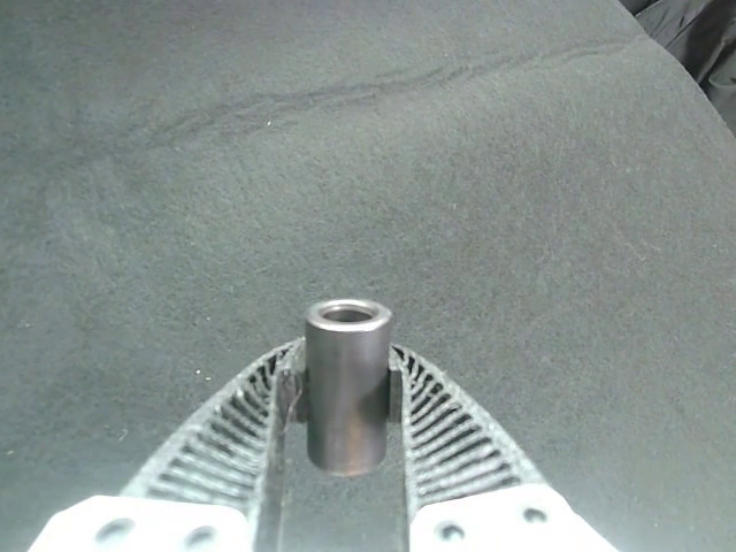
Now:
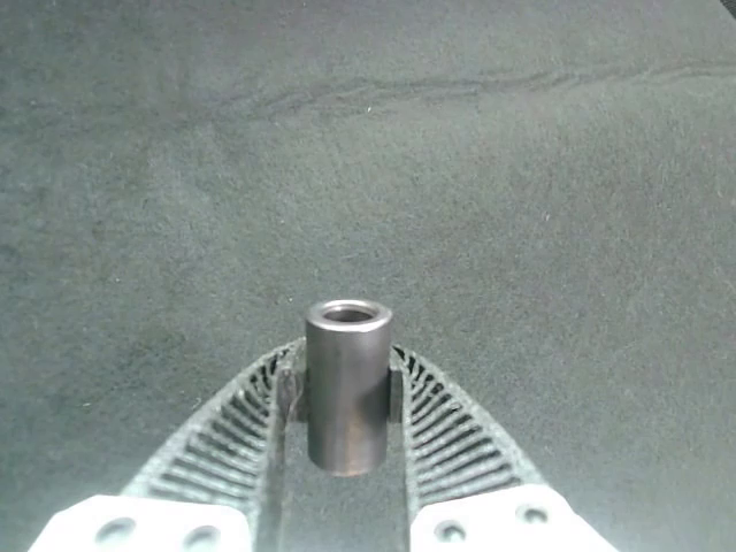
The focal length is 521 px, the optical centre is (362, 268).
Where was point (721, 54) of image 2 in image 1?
[606, 30]
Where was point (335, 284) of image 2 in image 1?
[252, 298]
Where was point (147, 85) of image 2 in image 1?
[38, 126]
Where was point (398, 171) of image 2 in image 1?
[305, 180]
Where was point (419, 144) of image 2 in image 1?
[323, 151]
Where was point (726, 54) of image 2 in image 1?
[611, 29]
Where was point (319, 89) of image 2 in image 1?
[217, 109]
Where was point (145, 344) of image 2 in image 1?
[62, 384]
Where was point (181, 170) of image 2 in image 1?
[82, 207]
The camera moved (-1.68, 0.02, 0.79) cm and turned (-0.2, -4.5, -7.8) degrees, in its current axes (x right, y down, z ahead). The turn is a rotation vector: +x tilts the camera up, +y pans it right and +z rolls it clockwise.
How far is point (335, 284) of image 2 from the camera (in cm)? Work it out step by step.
In image 1: (252, 298)
Lens distortion: small
Without the rotation = (252, 298) rotated by (0.2, 4.5, 7.8) degrees = (291, 284)
Parallax in x = 291 - 335 = -44 px
Pixels from centre = 291 - 362 = -71 px
Depth = (focal length × move right - pixels from centre × move ahead) / parallax = (521 × (-1.68) - (-71) × 0.79) / (-44) = (-875.28 - (-56.09)) / (-44) = -819.19 / (-44) = 18.6 cm
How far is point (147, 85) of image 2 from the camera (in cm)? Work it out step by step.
In image 1: (38, 126)
Lens distortion: small
Without the rotation = (38, 126) rotated by (0.2, 4.5, 7.8) degrees = (113, 92)
Parallax in x = 113 - 147 = -34 px
Pixels from centre = 113 - 362 = -249 px
Depth = (focal length × move right - pixels from centre × move ahead) / parallax = (521 × (-1.68) - (-249) × 0.79) / (-34) = (-875.28 - (-196.71)) / (-34) = -678.57 / (-34) = 20.0 cm
